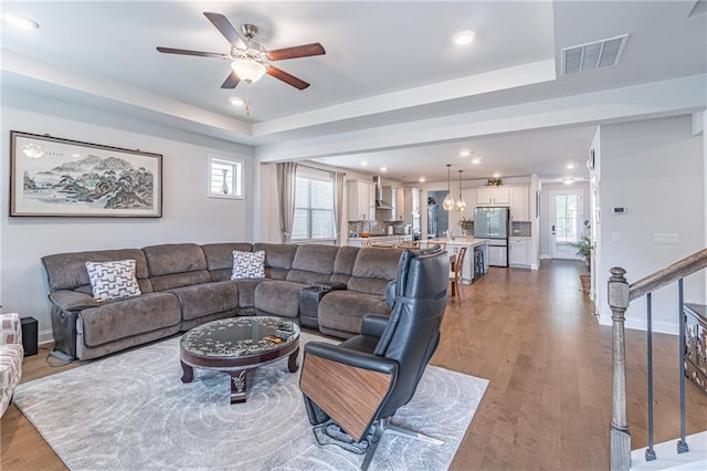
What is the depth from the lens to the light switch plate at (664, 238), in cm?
399.2
